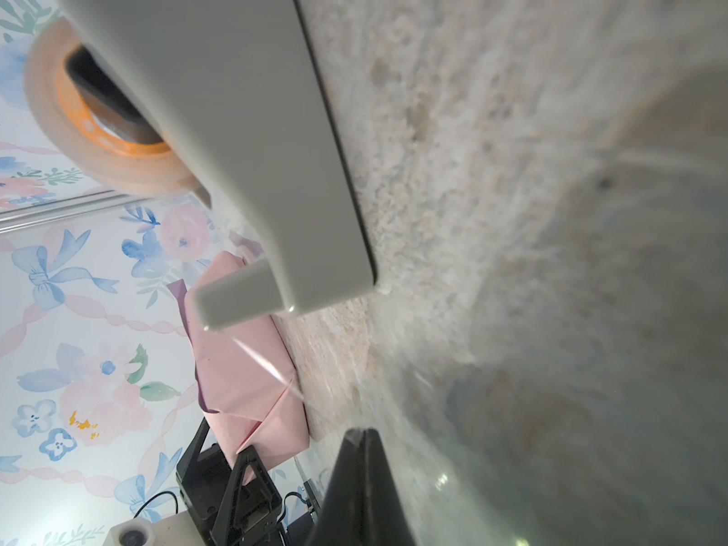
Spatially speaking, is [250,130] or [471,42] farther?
[250,130]

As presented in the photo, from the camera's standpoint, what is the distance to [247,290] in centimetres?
7.5

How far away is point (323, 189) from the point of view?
7.7cm

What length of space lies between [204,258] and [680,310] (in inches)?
37.05

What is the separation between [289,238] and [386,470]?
0.192 ft

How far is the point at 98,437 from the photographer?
0.71 metres

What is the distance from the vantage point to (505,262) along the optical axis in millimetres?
48

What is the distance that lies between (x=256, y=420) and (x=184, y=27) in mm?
274

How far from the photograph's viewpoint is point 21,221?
0.68 meters

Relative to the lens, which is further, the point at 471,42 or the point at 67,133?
the point at 67,133

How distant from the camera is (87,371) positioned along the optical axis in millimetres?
712

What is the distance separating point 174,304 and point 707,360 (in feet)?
3.09

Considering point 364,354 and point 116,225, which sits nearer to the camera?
point 364,354

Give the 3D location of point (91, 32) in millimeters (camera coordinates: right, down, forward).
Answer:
(-57, -47, 63)

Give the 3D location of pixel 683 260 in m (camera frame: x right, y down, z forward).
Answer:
(0.031, -0.001, 0.030)

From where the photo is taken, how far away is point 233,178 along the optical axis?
7.0cm

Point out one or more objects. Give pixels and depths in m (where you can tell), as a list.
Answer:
- pale pink paper (240, 378): 0.264 m
- thin clear tape strip (259, 360)

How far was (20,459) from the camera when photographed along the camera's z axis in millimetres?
650
